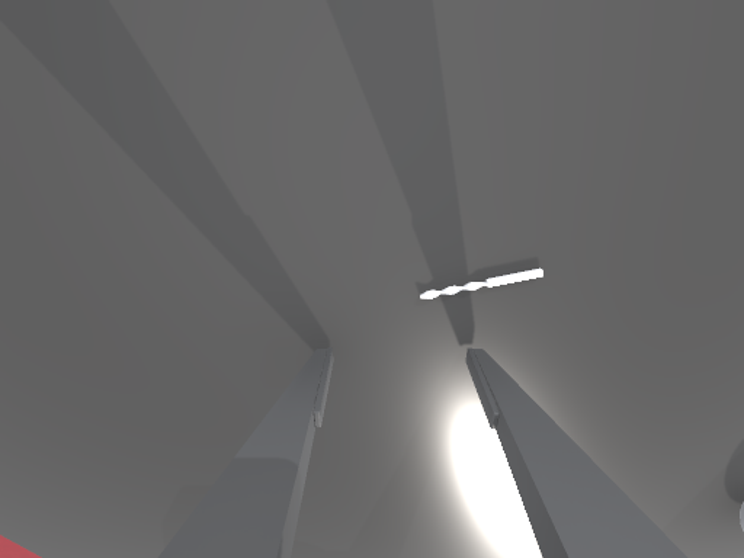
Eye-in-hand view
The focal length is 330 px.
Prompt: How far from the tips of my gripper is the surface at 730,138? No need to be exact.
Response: 0.15 meters in a straight line.

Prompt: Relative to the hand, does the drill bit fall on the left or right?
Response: I'm going with right.

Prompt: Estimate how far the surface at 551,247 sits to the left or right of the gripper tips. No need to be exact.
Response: It comes to 0.06 meters to the right.

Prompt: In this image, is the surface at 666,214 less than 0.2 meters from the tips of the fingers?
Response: Yes.

